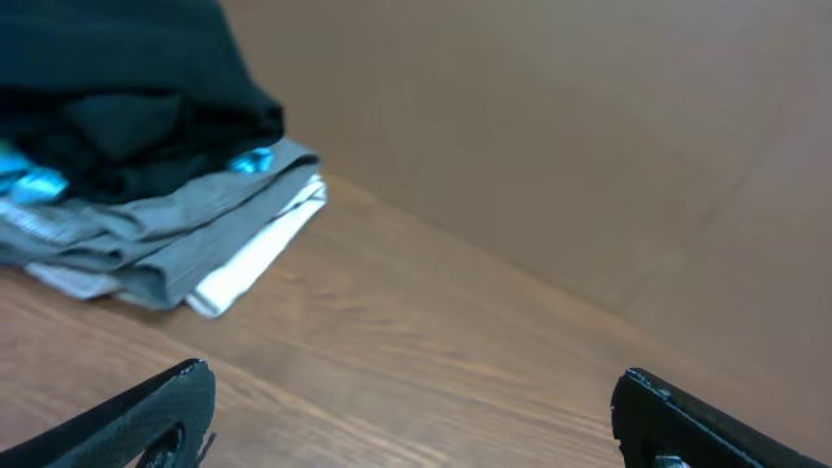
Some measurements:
How far is the grey garment at column 160, row 239 from my fingertips? Give it in centimeters. -> 25.9 centimeters
